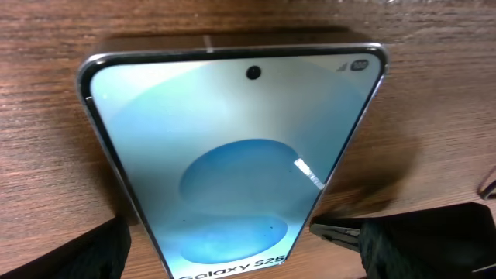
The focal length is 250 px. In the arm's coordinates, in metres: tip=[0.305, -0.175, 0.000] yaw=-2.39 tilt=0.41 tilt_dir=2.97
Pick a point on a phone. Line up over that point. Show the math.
Phone: pixel (226, 112)
Going straight down, the gripper lands at: (242, 215)
Gap right in the picture ≈ -0.004 m
Gap up in the picture ≈ 0.052 m
Picture right, in the arm's axes = (cos(yaw), sin(yaw)) = (cos(-2.39), sin(-2.39)) = (-0.731, -0.683)
Picture up, in the arm's axes = (-sin(yaw), cos(yaw)) = (0.683, -0.731)
Move = gap right × picture right + gap up × picture up = -0.004 × (-0.731, -0.683) + 0.052 × (0.683, -0.731) = (0.038, -0.035) m
Goal = tip + move = (0.305, -0.175) + (0.038, -0.035) = (0.343, -0.210) m
Distance to move = √(0.038² + (-0.035)²) = 0.052 m
Lined up to begin with (within 0.02 m)? 0.052 ≥ 0.02, so no
